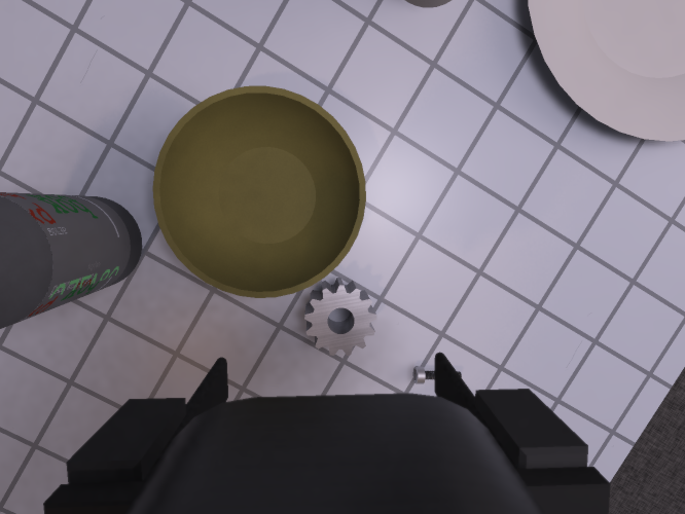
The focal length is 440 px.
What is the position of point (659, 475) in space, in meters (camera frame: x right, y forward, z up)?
(0.803, 1.110, -0.553)

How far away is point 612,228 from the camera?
246 mm

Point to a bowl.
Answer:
[259,191]

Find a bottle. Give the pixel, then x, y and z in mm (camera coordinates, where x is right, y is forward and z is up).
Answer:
(47, 253), at (-100, 149, 1)

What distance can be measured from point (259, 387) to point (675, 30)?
29.5 centimetres

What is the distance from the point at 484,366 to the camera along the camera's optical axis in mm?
250

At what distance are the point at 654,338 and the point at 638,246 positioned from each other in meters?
0.06

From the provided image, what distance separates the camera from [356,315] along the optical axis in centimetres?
21.8

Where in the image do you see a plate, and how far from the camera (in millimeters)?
[633,47], 231 millimeters

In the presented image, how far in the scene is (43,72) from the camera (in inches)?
8.57

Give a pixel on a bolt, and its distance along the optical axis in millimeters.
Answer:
(424, 374), 239 millimeters

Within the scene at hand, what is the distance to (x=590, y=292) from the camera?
249 millimetres

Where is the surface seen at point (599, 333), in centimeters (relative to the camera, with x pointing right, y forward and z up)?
(14.8, 25.3, -4.4)

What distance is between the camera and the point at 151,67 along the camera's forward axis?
22.1 centimetres

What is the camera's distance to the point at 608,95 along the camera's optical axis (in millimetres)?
225

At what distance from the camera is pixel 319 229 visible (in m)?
0.23

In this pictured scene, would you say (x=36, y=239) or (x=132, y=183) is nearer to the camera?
(x=36, y=239)

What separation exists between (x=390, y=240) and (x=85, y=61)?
17.8 cm

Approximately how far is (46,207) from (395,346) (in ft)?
0.58

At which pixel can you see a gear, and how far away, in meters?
[343, 329], 0.227 meters

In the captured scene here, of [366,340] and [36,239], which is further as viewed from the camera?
[366,340]
